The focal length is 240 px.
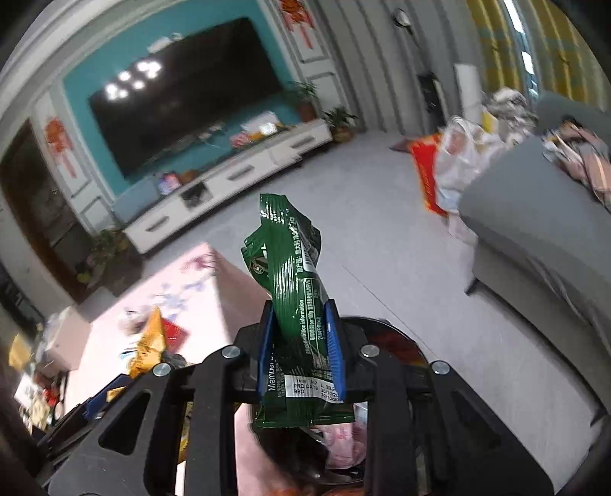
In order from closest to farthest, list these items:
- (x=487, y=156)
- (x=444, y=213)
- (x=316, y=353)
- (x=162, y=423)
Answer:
(x=162, y=423)
(x=316, y=353)
(x=487, y=156)
(x=444, y=213)

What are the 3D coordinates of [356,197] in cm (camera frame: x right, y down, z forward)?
(31.5, -29.7, 134.0)

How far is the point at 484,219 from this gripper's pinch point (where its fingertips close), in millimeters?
488

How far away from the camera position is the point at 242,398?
0.063 metres

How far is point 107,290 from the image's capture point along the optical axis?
1.745 m

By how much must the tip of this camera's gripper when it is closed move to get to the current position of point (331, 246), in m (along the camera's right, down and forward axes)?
(0.132, -0.042, 0.954)

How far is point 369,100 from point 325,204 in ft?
4.901

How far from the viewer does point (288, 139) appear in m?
1.872

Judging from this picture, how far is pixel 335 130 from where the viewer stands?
2152 millimetres

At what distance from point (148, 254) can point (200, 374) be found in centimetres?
221.4

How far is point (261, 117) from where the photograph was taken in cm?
191.8

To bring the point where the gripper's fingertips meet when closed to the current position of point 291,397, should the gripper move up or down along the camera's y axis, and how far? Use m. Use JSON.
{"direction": "down", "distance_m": 0.030}

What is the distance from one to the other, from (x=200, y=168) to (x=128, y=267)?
104.7cm

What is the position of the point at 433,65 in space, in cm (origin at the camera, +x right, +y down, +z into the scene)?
(94.1, -131.8, 110.7)

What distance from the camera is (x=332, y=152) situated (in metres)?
2.081

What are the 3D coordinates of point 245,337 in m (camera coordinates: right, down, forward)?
(-0.023, 0.037, 0.090)

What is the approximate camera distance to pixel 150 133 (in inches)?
60.27

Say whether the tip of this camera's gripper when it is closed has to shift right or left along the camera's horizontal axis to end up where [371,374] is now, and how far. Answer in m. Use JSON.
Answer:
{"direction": "right", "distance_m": 0.022}

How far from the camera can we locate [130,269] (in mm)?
1541

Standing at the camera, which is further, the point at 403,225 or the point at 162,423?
the point at 403,225

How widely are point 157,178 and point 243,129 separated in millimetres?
885

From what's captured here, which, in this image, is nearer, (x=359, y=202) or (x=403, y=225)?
(x=403, y=225)

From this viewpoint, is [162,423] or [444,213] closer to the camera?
[162,423]

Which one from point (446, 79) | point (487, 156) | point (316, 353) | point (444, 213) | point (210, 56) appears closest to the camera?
point (316, 353)

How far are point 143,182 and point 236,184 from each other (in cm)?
82.4

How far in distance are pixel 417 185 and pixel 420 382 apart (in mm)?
1379

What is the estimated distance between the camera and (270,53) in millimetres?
1642
